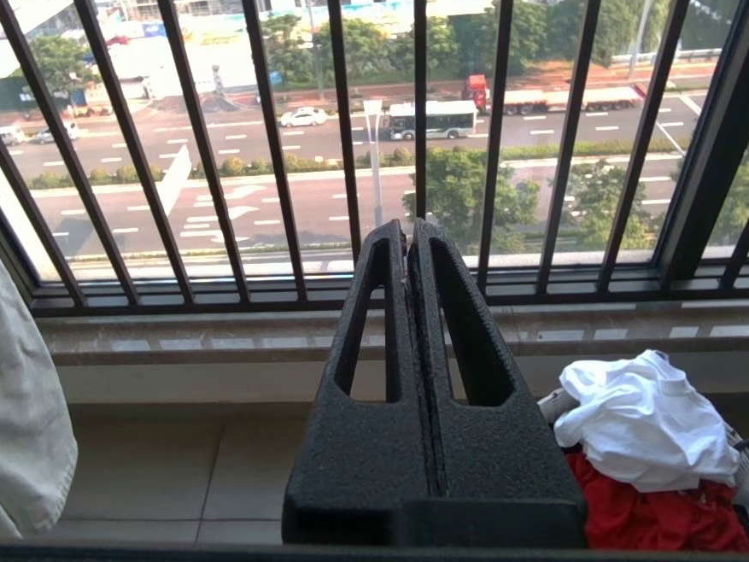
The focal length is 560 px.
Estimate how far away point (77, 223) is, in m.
1.13
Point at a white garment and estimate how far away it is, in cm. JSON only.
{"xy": [646, 426], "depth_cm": 80.8}
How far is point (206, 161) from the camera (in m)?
0.99
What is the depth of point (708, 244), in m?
1.14
